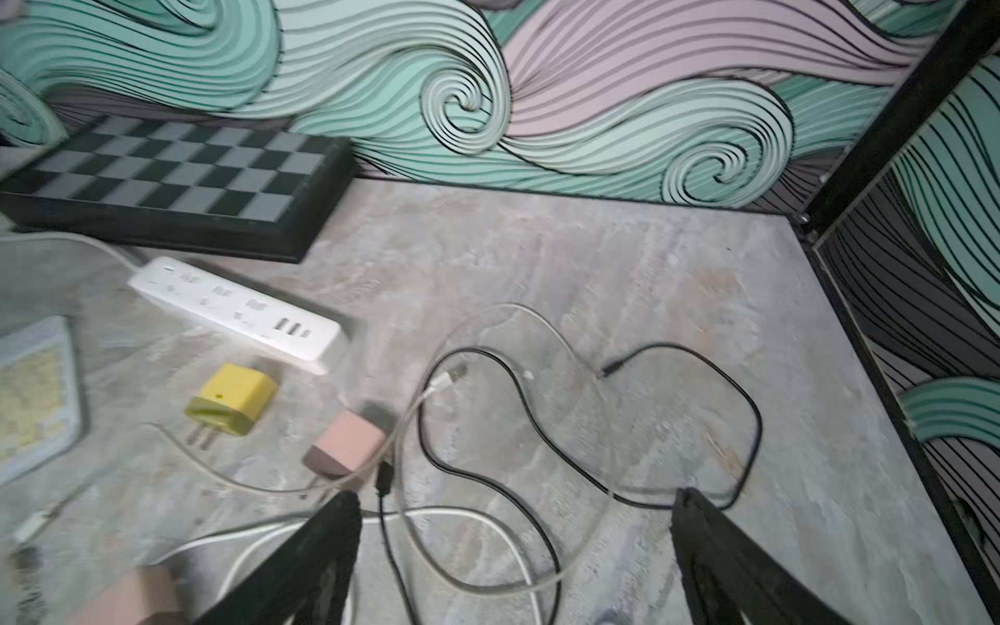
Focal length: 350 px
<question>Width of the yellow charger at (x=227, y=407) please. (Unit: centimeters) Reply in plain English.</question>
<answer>The true width of the yellow charger at (x=227, y=407) is 4.6 cm.</answer>
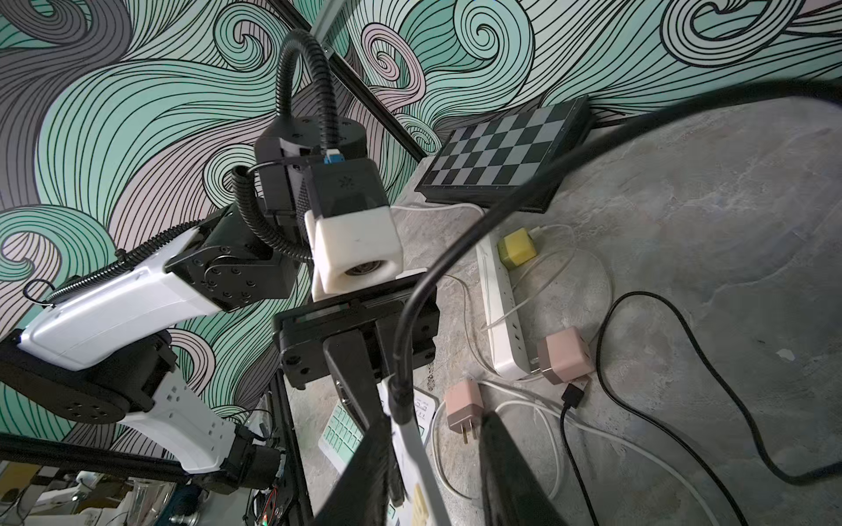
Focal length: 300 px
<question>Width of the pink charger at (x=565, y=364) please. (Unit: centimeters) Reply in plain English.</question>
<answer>The true width of the pink charger at (x=565, y=364) is 4.8 cm.</answer>
